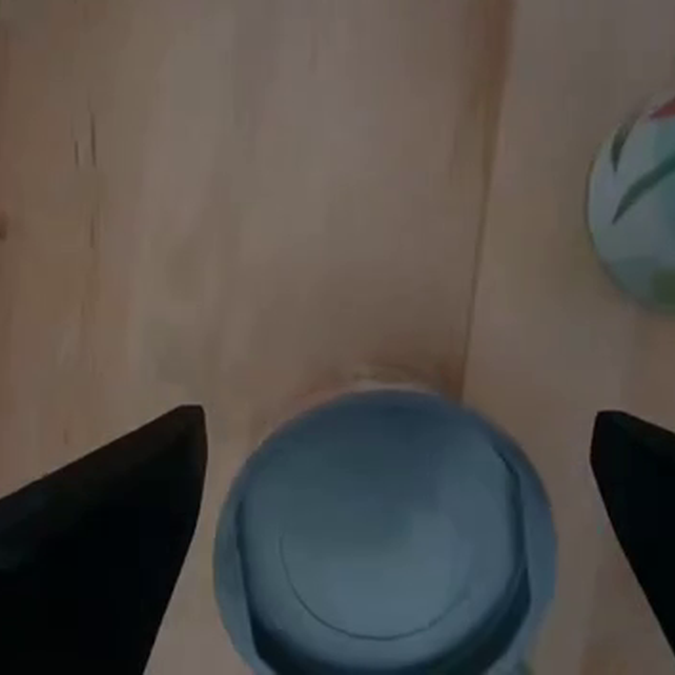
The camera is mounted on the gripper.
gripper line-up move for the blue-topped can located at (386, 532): 0.005 m to the left; 0.015 m down
